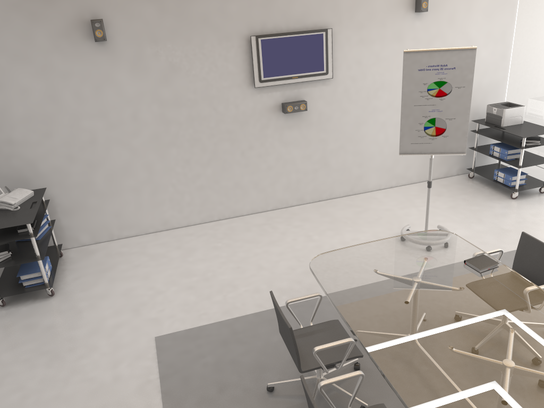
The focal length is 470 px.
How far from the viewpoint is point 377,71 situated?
6076 mm

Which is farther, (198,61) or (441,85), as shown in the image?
(198,61)

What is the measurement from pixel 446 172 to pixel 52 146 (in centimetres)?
534

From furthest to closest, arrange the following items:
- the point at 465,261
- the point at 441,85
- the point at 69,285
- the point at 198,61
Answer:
the point at 198,61
the point at 69,285
the point at 441,85
the point at 465,261

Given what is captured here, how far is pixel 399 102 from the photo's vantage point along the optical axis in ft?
20.8

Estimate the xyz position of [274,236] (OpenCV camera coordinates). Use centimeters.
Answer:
(4, 39, 568)

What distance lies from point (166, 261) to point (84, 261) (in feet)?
3.25

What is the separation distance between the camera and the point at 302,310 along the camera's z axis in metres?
4.32

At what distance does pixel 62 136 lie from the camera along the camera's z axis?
17.3ft

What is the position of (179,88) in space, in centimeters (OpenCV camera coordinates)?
(-107, -133, 544)

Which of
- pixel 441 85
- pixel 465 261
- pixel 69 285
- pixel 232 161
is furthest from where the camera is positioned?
pixel 232 161

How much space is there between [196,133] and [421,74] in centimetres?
265

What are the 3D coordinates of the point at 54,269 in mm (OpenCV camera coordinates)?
(-2328, 702, 5042)

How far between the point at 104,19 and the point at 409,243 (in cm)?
383

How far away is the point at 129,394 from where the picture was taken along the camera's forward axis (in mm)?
3530

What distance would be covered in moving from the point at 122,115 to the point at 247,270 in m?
2.27

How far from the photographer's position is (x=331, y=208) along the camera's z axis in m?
6.30

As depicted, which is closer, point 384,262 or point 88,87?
point 384,262

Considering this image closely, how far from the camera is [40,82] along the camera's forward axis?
500 cm

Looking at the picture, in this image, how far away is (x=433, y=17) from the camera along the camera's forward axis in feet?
19.8

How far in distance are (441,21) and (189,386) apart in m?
5.31

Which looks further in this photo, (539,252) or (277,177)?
(277,177)

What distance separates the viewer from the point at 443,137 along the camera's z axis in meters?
4.80
